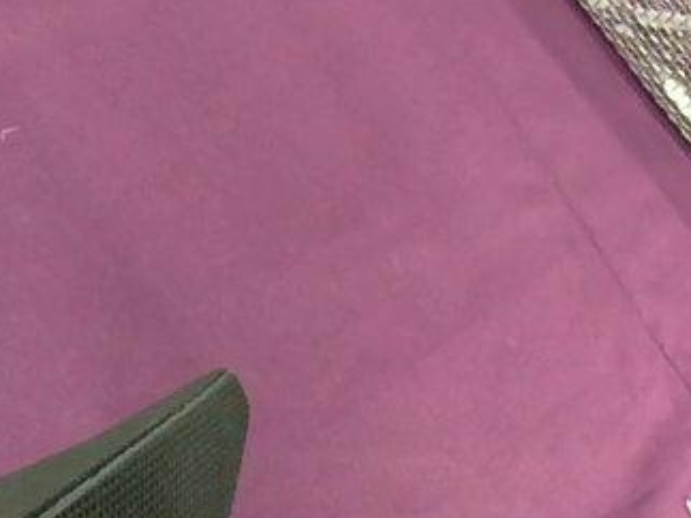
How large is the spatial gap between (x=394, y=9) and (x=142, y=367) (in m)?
0.187

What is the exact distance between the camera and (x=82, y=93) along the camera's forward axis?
0.348 metres

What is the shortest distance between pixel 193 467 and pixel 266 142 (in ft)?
0.807

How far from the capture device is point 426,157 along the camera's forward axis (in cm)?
38.4

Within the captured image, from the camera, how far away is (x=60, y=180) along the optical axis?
1.101 feet

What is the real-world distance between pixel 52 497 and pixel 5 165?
254 mm

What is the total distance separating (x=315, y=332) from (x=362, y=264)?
33 mm

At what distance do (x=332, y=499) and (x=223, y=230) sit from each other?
104 mm

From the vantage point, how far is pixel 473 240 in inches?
14.89

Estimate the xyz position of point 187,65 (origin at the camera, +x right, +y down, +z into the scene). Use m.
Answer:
(-0.057, -0.073, 0.364)

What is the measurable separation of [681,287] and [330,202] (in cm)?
16.6

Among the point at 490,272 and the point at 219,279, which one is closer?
the point at 219,279

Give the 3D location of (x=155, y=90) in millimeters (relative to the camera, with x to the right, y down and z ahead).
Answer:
(-68, -61, 357)

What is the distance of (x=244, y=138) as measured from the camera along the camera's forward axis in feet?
1.186

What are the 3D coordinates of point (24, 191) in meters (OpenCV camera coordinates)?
(-0.104, -0.022, 0.330)

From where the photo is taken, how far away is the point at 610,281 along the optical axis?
392 mm

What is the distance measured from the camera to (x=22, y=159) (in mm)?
334

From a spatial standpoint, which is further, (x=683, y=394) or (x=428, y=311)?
(x=683, y=394)

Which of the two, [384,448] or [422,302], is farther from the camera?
[422,302]

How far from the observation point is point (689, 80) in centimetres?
40.3

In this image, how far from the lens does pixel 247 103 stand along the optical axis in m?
0.367

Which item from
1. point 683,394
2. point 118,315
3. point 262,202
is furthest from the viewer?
point 683,394

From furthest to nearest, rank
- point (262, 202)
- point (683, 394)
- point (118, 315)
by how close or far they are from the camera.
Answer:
point (683, 394)
point (262, 202)
point (118, 315)
